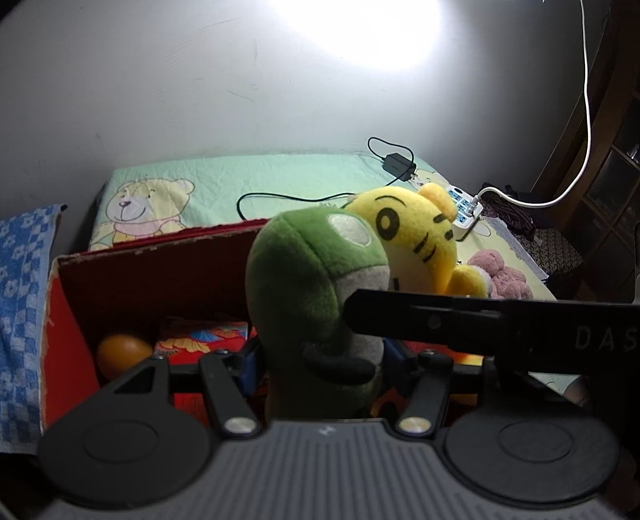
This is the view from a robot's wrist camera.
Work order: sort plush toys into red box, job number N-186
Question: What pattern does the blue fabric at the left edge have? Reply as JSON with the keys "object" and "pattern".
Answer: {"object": "blue fabric", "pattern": "light and dark blue checks"}

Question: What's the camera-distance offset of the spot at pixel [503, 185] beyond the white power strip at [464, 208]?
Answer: 55.6 cm

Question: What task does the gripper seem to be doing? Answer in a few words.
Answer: Moving a green plush toy

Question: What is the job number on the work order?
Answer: The job number is N-186.

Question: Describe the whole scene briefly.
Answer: A black gripper is in the foreground with a green and grey plush toy at its jaws, next to an open red box with a few items inside. Behind it are a yellow plush toy and a pale green sheet with a cartoon bear on it. A plain wall with a bright patch of light fills the background.

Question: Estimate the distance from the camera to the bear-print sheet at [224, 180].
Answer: 49.1 cm

